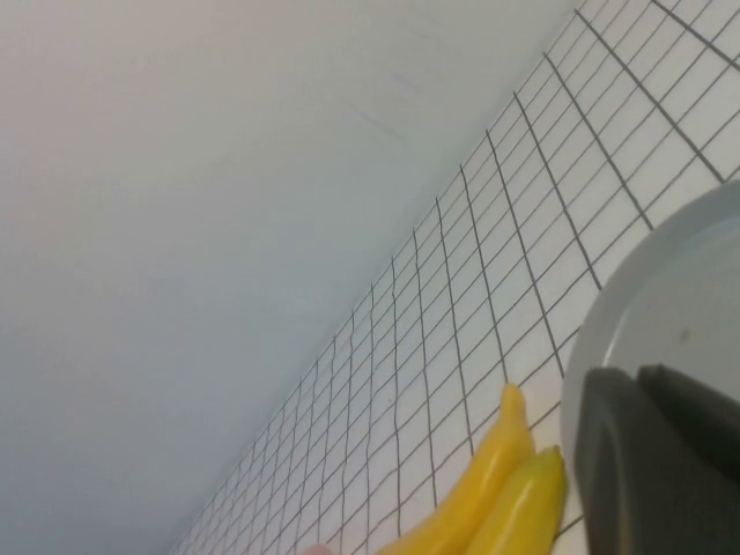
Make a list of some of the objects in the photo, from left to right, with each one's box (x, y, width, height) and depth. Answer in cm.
yellow banana: [378, 385, 156, 170], 44.4 cm
yellow banana: [465, 447, 100, 108], 39.5 cm
white plate: [561, 182, 179, 287], 39.9 cm

